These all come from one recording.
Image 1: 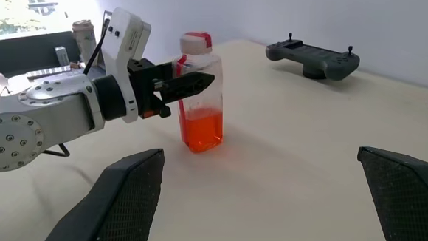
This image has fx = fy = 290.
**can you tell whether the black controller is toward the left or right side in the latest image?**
Right.

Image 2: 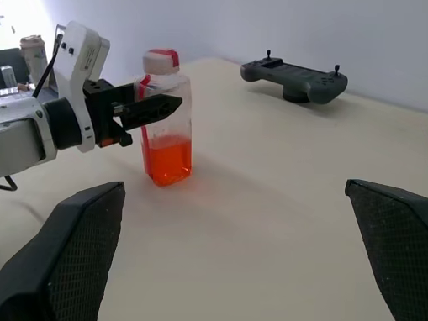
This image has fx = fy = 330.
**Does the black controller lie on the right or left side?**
Right.

